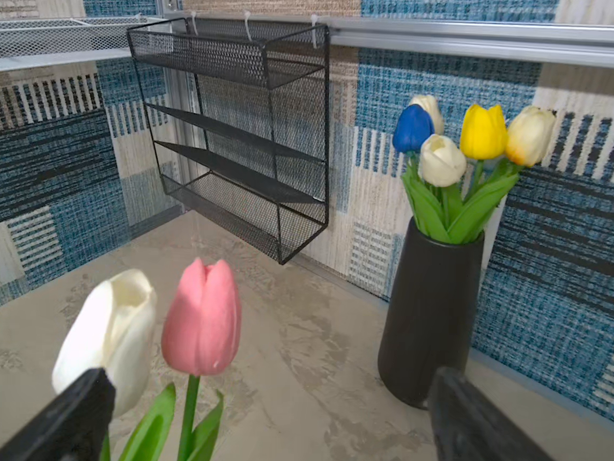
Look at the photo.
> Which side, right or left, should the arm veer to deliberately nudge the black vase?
Right
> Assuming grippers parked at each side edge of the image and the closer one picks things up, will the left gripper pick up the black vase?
No
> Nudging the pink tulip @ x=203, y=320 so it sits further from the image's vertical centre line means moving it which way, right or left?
Left
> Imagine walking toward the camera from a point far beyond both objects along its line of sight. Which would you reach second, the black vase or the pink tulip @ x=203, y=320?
The pink tulip
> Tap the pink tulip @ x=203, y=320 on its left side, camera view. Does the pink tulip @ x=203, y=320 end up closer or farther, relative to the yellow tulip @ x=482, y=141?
Closer
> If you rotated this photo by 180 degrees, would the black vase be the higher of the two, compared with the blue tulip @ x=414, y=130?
Yes
